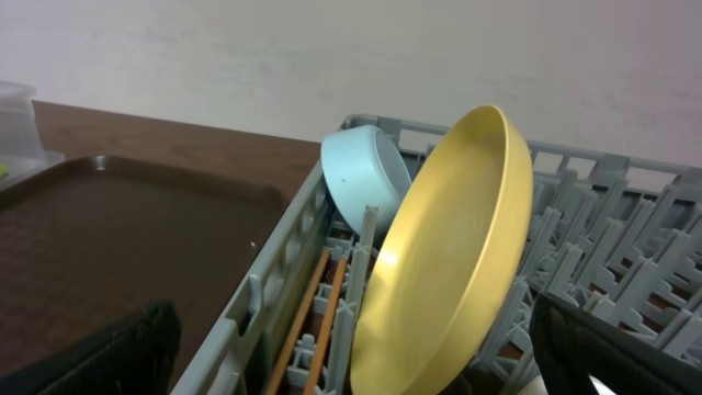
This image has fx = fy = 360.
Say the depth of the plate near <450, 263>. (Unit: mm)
237 millimetres.
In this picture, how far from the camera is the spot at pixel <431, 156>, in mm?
287 millimetres.
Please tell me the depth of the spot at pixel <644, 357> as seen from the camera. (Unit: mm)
61 millimetres.
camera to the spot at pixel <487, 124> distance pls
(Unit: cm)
21.4 centimetres.
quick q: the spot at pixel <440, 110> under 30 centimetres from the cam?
No.
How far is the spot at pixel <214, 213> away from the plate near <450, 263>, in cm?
29.0 centimetres.
